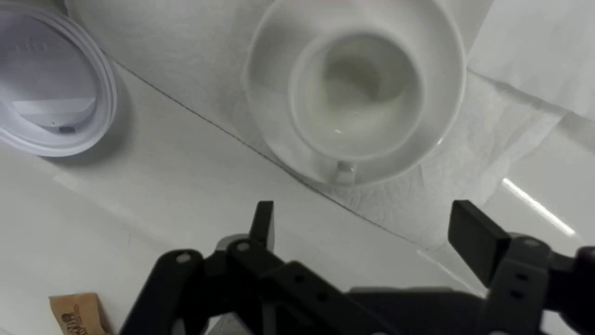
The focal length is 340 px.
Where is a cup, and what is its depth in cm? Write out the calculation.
Pixel: (356, 87)
Endpoints: (312, 41), (396, 148)
Span in pixels = sqrt((396 - 312)**2 + (148 - 41)**2) = 136 px
Actual span ~ 8.0 cm
Distance from the camera = focal length * actual span / span in pixels = 340 * 8.0 / 136 = 20.0 cm
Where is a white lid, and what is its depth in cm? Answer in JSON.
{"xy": [58, 98], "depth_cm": 22.1}
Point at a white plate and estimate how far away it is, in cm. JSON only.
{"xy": [300, 20], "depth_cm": 18.7}
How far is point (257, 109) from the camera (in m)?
0.207
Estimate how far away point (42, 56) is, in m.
0.210
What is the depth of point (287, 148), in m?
0.215
